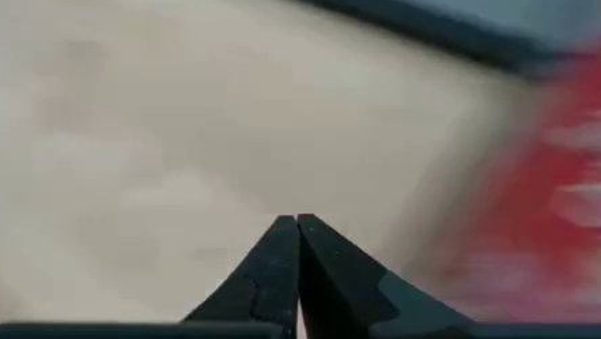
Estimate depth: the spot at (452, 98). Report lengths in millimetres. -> 292 millimetres.
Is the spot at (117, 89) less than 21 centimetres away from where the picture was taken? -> No.
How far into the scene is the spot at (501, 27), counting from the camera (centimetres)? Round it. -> 29 centimetres.
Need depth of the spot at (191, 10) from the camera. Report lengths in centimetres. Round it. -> 36 centimetres.
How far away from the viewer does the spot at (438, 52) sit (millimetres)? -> 309 millimetres.
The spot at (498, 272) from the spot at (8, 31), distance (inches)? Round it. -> 17 inches.
